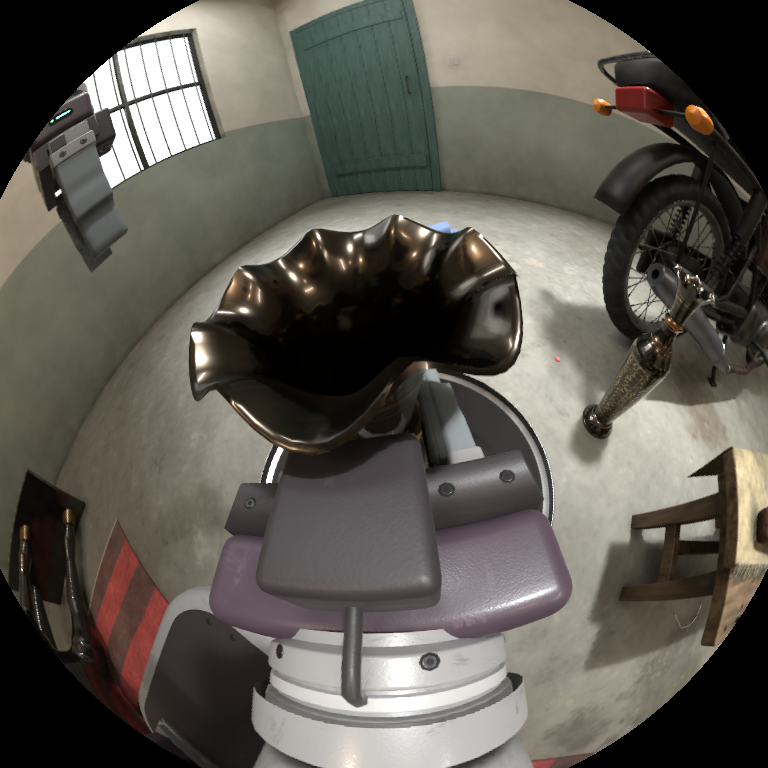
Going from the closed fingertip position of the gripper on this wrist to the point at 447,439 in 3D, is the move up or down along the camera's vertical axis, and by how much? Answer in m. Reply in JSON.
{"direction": "down", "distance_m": 0.020}

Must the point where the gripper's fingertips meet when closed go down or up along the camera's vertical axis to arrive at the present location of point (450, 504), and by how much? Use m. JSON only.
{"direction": "down", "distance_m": 0.030}

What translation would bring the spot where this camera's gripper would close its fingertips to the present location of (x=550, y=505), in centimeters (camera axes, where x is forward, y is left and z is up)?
(1.8, -14.9, -10.6)

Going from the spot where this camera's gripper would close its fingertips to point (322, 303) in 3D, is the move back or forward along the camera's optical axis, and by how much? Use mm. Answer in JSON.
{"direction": "back", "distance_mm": 46}

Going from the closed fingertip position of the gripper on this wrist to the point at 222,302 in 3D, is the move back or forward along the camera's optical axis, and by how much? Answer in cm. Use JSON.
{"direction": "back", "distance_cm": 7.1}

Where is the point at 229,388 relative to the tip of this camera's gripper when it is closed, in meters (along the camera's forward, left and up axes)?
(-0.113, 0.028, 0.000)

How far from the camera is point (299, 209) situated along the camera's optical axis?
2.001m

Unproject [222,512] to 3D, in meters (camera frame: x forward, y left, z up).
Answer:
(0.451, 0.366, -0.291)

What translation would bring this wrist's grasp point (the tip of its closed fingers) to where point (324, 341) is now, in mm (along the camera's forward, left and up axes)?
(-41, 26, 21)

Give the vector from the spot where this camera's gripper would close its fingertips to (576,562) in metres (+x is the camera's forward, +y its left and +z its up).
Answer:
(0.133, -0.352, -0.323)

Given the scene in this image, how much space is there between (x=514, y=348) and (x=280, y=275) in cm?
10.0

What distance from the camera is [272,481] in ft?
0.774

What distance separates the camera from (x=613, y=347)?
21.71 inches

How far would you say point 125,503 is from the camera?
466mm

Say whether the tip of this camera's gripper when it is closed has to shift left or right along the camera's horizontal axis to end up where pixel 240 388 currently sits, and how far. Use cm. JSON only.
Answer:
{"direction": "left", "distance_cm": 2.7}

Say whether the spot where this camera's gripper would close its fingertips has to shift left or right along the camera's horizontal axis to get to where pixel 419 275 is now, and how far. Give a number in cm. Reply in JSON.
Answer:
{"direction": "right", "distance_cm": 1.7}

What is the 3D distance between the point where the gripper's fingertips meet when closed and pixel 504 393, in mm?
464

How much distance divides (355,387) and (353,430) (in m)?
0.102

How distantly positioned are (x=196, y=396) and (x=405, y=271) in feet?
0.302

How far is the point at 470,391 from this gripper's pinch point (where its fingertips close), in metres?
0.148
